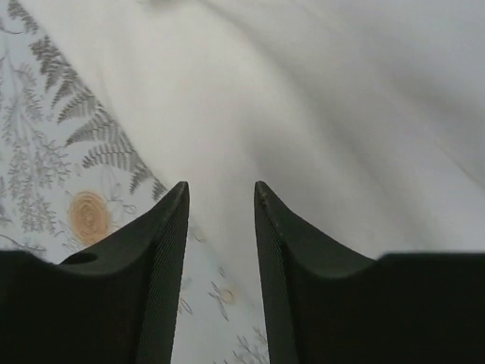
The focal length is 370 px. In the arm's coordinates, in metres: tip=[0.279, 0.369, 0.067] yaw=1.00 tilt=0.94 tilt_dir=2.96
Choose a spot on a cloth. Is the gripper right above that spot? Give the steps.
Cloth: pixel (331, 55)
Going straight down, the gripper lands at: (267, 176)
Gap right in the picture ~ 0.034 m
Gap up in the picture ~ 0.060 m
Picture right, in the arm's axes = (cos(yaw), sin(yaw)) = (cos(1.00), sin(1.00)) = (0.540, 0.841)
Picture up, in the arm's axes = (-sin(yaw), cos(yaw)) = (-0.841, 0.540)
Move = gap right * picture right + gap up * picture up = 0.034 * (0.540, 0.841) + 0.060 * (-0.841, 0.540) = (-0.032, 0.061) m
New position = tip + move = (0.279, 0.369) + (-0.032, 0.061) = (0.247, 0.430) m
Length of the move = sqrt((-0.032)**2 + 0.061**2) = 0.069 m
Lined up (within 0.02 m)? 0.069 >= 0.02, so no
